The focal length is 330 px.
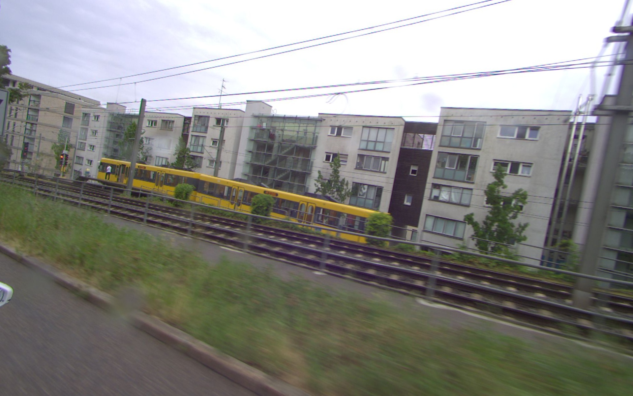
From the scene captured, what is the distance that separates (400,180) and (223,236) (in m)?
22.9

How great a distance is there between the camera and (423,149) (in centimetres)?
3038

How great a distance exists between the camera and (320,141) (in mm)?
34804

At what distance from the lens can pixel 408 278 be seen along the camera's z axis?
840cm

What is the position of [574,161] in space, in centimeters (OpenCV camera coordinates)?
(2040, -345, 2587)

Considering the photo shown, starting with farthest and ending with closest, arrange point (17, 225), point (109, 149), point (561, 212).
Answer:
point (109, 149) → point (561, 212) → point (17, 225)

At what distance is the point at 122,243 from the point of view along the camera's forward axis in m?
5.31

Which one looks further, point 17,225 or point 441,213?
point 441,213

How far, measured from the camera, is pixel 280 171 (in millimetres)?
40949

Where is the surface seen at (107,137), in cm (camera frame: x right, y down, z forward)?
(-3653, -1164, 5659)

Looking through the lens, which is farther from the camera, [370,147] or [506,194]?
[370,147]

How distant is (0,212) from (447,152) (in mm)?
28261

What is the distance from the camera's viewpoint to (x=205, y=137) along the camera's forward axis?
1768 inches

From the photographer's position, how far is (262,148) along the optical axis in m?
40.6

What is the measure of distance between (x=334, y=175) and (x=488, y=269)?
19.9m

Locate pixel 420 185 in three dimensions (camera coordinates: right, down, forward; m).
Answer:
(9.58, -1.90, 30.27)

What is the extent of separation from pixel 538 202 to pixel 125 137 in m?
51.7

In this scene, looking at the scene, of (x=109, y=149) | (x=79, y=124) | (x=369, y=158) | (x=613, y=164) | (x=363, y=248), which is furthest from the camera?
(x=79, y=124)

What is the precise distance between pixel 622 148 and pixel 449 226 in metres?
21.4

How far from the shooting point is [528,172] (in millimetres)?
25268

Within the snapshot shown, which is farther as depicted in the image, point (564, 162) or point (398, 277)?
point (564, 162)

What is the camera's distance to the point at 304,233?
52.7 feet

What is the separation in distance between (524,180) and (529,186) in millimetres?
589
